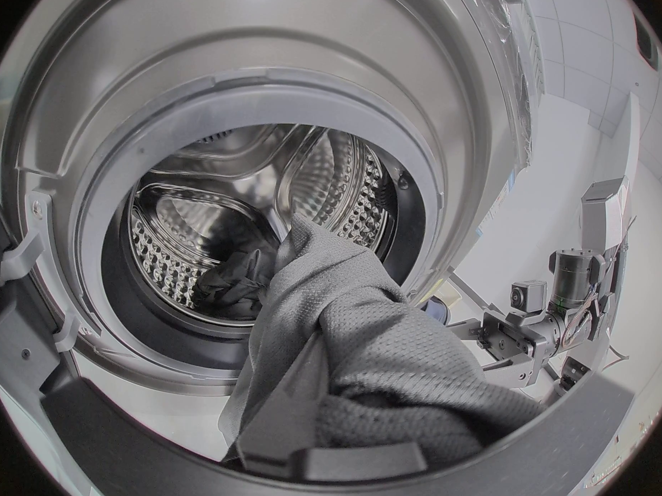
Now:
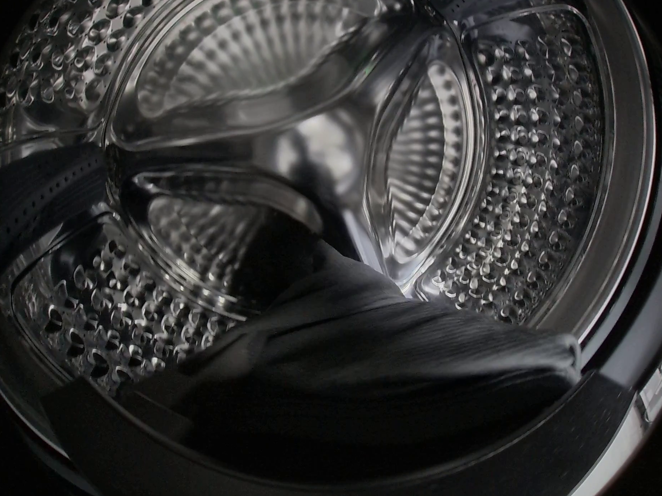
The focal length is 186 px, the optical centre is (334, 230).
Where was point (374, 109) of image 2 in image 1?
[281, 166]
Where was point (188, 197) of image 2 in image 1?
[181, 198]
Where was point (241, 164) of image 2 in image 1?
[217, 187]
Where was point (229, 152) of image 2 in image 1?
[211, 181]
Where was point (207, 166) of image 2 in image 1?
[199, 186]
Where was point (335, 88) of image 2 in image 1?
[262, 156]
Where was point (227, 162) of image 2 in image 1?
[210, 185]
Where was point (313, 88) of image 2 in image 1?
[252, 156]
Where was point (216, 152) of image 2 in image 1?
[204, 180]
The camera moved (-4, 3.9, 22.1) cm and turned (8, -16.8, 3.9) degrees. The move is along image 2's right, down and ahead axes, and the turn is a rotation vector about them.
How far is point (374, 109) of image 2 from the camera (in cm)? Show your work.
Same point in image 1: (281, 166)
Lens distortion: too large to triangulate
Depth by eye ≈ 14.9 cm
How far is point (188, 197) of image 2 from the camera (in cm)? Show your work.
Same point in image 1: (181, 198)
Lens distortion: too large to triangulate
Depth by eye ≈ 16.7 cm
